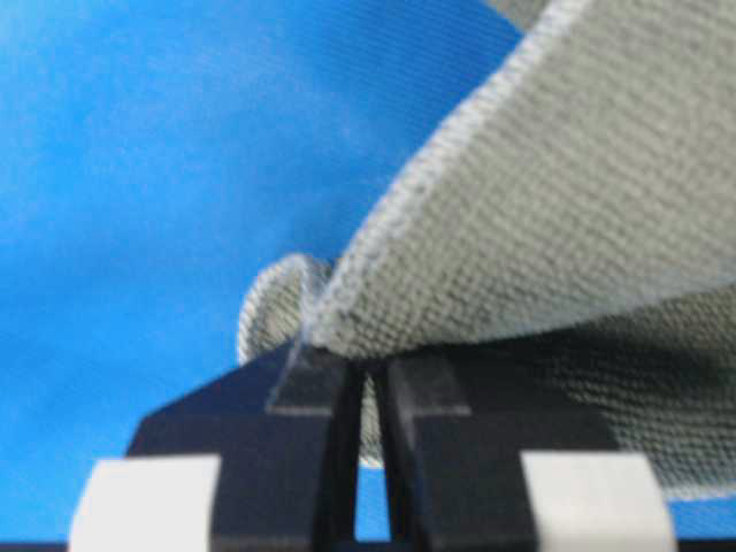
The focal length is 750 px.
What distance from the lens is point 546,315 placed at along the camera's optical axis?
0.368 feet

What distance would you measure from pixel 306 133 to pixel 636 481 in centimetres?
10.3

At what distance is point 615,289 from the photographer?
0.108 metres

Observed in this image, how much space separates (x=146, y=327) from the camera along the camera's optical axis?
0.178 metres

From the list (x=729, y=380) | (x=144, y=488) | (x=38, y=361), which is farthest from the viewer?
(x=38, y=361)

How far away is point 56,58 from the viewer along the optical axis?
0.531ft

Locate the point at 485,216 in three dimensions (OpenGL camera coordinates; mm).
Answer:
(17, 10, -104)

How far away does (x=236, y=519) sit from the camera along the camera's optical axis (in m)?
0.072

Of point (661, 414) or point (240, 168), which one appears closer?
point (661, 414)

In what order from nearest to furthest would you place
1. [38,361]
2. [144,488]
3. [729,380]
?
[144,488], [729,380], [38,361]

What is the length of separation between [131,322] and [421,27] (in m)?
0.095

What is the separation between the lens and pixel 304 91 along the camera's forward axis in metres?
0.153

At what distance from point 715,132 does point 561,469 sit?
0.050m

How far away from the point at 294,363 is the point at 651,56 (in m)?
0.063

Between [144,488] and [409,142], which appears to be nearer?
[144,488]

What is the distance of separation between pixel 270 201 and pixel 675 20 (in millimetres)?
91

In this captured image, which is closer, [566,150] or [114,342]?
[566,150]

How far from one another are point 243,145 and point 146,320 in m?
0.049

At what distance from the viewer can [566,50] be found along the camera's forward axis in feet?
0.324

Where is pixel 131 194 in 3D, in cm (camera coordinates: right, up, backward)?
(-5.2, 2.1, -16.8)

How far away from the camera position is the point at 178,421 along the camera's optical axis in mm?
86

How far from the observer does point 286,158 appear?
15.8 cm

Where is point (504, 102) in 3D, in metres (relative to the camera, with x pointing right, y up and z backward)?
(0.019, 0.025, -0.102)
